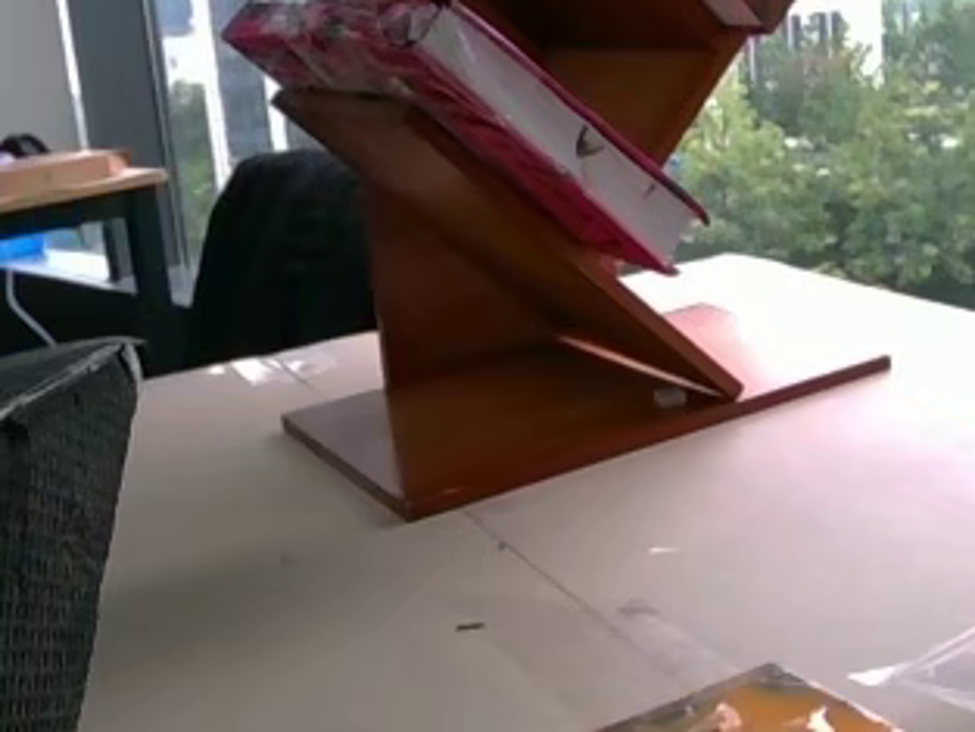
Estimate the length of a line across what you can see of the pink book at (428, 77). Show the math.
Physical size ≈ 19.6 cm
Edge pixels: (280, 3), (701, 213)
Size in pixels = √((701 − 280)² + (213 − 3)²) = 470 px
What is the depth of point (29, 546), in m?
0.08
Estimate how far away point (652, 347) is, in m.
0.56
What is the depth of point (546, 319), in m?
0.65
